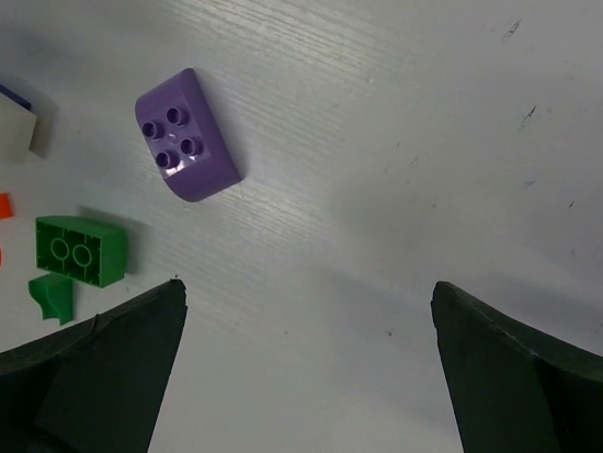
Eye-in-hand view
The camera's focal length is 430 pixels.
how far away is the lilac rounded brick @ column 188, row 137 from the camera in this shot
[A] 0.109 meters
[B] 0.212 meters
[B] 0.212 meters

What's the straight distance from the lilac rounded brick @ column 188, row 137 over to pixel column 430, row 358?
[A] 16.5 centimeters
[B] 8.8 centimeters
[A] 16.5 centimeters

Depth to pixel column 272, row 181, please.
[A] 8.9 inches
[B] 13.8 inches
[A] 8.9 inches

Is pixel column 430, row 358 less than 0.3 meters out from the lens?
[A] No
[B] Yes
[B] Yes

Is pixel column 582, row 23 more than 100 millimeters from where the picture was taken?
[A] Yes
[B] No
[A] Yes

